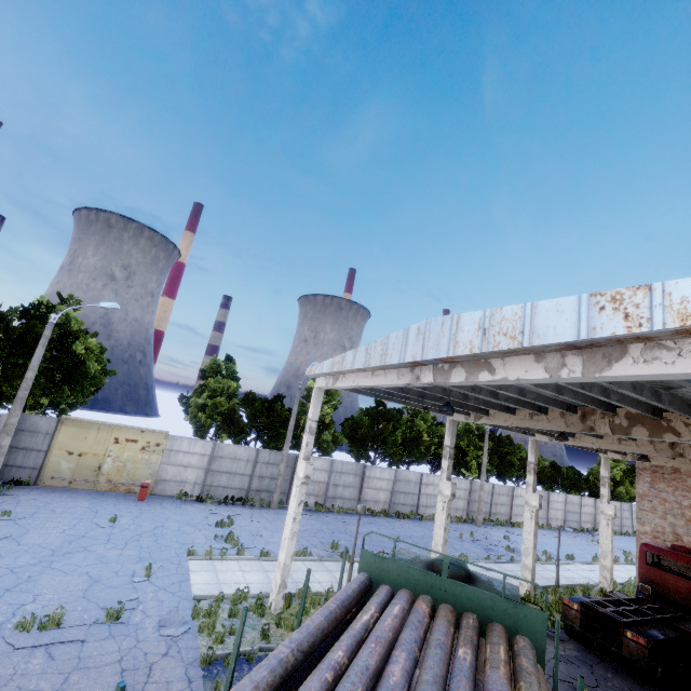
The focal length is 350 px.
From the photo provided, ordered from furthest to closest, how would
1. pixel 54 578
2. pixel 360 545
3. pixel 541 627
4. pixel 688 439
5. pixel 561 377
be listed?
pixel 360 545 > pixel 54 578 > pixel 688 439 > pixel 541 627 > pixel 561 377

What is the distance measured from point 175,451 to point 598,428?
2272cm

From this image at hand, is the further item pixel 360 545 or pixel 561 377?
pixel 360 545

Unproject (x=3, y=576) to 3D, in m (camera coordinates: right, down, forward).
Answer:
(-10.50, 7.08, 10.62)

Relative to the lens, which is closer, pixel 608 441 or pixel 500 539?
pixel 608 441

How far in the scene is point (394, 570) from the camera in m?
6.69

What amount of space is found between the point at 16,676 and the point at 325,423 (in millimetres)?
23492

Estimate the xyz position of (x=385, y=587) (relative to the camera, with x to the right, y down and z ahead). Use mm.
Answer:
(737, 4412, 6289)

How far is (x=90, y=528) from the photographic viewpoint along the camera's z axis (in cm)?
1516

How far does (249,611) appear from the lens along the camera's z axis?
11250 millimetres

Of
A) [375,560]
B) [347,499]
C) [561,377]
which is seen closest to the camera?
[561,377]

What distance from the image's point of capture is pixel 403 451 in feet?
108

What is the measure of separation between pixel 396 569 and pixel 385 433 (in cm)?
2311

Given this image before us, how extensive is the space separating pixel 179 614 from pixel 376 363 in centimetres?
952

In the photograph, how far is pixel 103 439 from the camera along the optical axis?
20859 mm

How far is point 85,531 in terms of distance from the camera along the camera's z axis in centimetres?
1476

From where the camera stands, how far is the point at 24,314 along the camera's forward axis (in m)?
20.5

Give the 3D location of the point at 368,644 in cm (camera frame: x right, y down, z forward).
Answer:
(30, 391, 453)

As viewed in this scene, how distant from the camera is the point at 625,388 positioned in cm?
690

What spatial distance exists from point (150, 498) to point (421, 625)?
21.1 m

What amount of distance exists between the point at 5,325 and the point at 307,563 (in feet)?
61.0

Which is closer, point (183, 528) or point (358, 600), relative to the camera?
point (358, 600)

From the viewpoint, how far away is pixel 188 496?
22.4 meters
